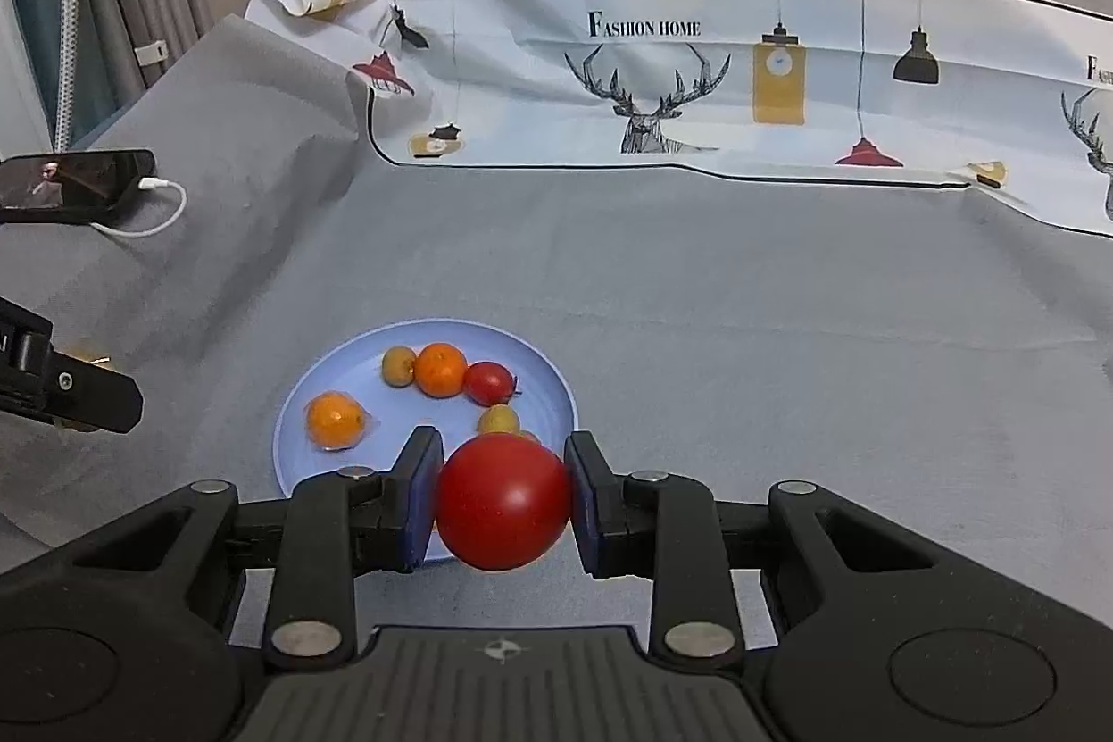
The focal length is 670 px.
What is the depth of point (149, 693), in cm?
4.4
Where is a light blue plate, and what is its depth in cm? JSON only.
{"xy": [349, 368], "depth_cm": 47.5}
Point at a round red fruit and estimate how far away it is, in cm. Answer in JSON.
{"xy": [502, 493], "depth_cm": 11.7}
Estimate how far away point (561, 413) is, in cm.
42.5
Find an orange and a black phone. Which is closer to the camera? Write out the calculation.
Orange: pixel (438, 368), depth ≈ 45.1 cm
Black phone: pixel (46, 187), depth ≈ 40.8 cm
Depths: 40.8 < 45.1
Closer: black phone
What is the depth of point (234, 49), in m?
0.539
